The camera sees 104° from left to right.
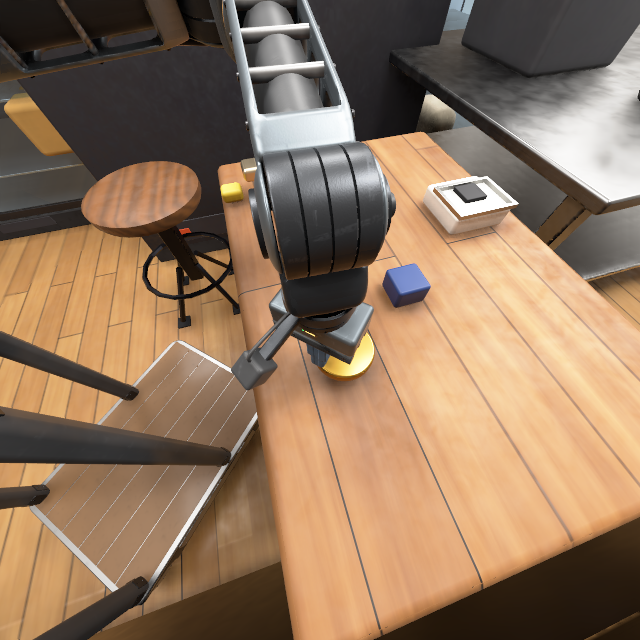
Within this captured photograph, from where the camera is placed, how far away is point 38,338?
1392mm

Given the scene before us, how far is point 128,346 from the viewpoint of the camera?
1359mm

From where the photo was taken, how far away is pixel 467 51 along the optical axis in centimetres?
108.3

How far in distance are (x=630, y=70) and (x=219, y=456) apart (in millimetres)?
2075

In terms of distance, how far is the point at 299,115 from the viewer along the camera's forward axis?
14.9 centimetres

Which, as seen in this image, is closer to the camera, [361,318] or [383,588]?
[361,318]

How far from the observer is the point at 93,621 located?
23.40 inches

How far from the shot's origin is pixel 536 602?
1.107ft

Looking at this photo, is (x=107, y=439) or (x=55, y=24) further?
(x=107, y=439)

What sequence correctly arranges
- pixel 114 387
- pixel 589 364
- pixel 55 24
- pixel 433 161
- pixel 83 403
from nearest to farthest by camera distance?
pixel 55 24
pixel 589 364
pixel 433 161
pixel 114 387
pixel 83 403

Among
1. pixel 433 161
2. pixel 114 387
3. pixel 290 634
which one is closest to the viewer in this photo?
pixel 290 634

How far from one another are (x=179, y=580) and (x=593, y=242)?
215.2 centimetres

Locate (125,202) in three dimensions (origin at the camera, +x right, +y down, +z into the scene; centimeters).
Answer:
(-70.1, -42.4, 89.9)

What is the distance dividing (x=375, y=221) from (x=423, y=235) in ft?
1.572

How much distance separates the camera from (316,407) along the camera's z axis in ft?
1.197

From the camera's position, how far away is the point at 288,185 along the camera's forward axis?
120 millimetres

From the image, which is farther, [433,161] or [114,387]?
[114,387]

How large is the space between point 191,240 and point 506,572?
6.066 ft

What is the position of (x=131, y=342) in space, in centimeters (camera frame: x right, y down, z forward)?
(-103.7, 12.4, 137.1)

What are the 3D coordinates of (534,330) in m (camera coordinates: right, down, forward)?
(0.365, 0.018, 0.424)

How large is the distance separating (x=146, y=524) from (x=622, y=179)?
1694 mm

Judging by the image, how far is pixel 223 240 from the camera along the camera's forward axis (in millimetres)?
1353

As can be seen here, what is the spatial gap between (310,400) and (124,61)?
1.391 m
